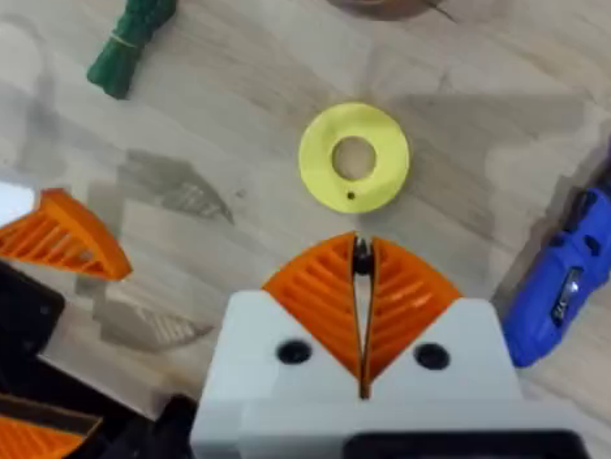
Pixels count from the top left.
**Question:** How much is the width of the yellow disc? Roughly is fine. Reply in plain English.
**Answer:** It's about 3 inches across.

